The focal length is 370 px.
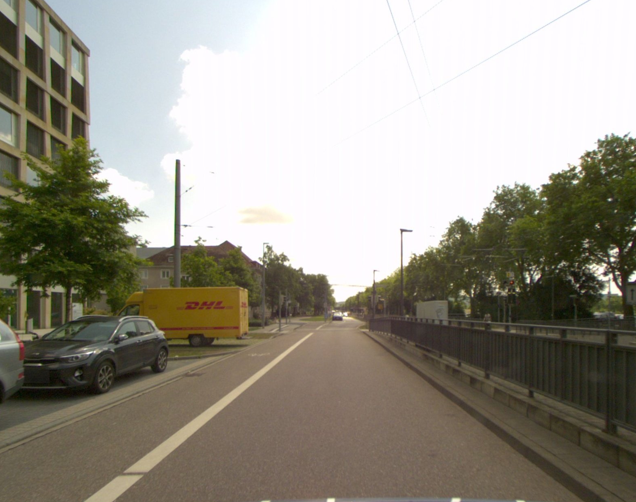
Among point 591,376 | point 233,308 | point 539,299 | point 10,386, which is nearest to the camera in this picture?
point 591,376

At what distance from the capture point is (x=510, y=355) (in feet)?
16.6

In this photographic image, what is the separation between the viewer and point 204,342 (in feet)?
55.3

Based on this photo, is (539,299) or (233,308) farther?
(539,299)

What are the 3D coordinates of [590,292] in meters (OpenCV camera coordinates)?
(29.59, 4.53, 38.72)

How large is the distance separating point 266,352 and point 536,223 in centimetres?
3478

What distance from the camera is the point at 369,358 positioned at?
1270 cm

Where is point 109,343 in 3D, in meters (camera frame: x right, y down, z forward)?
(-4.40, 1.99, 7.78)

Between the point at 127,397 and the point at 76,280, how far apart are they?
6.32m

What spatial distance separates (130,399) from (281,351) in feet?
29.2

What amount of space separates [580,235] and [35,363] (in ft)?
121

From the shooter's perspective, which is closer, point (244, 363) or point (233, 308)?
point (244, 363)

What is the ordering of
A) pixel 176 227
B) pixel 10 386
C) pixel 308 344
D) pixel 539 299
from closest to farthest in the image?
1. pixel 10 386
2. pixel 308 344
3. pixel 176 227
4. pixel 539 299

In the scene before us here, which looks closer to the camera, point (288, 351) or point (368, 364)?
point (368, 364)

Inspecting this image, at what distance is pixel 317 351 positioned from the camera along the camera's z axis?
1521cm

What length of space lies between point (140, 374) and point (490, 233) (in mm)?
47306

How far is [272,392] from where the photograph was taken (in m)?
7.53

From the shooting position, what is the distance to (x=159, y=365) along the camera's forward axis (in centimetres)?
965

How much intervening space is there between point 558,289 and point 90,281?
4414cm

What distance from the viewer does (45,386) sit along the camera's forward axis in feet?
20.9

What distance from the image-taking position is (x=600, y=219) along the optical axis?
2826 centimetres

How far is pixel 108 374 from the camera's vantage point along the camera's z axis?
24.2 ft

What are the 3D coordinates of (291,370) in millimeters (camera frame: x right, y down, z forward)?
(-745, 3497, 10353)
